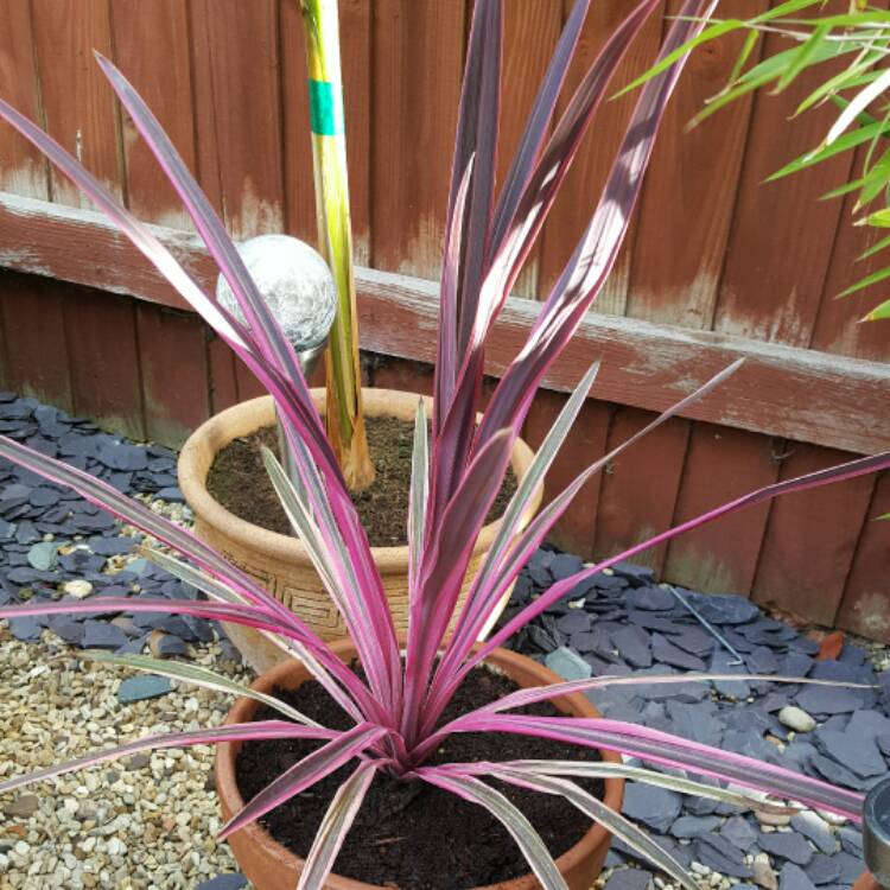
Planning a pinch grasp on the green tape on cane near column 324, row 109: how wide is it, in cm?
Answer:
roughly 3.0 centimeters
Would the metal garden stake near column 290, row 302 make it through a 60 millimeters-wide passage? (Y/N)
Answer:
N
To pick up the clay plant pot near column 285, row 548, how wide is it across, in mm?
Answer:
roughly 337 millimeters
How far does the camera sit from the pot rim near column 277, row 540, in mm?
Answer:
roughly 1538 millimeters
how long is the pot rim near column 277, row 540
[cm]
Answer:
roughly 39.0 centimeters
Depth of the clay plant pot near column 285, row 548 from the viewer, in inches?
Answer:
roughly 60.3 inches
